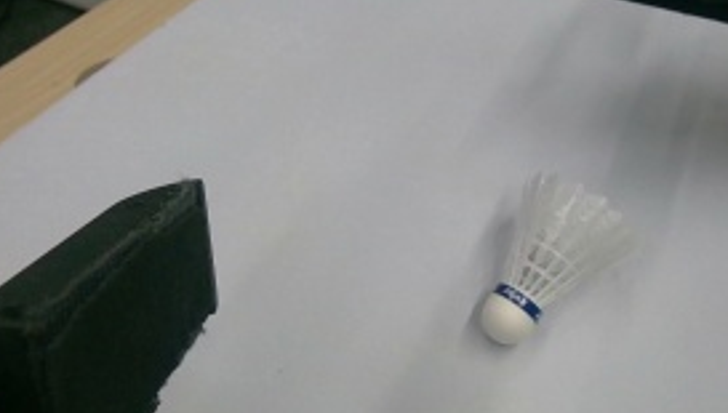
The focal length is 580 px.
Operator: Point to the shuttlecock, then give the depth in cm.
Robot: <553, 254>, 28 centimeters
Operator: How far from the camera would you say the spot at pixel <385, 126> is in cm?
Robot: 39
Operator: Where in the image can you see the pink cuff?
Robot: Not in the image.
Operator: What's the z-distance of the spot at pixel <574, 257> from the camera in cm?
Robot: 28
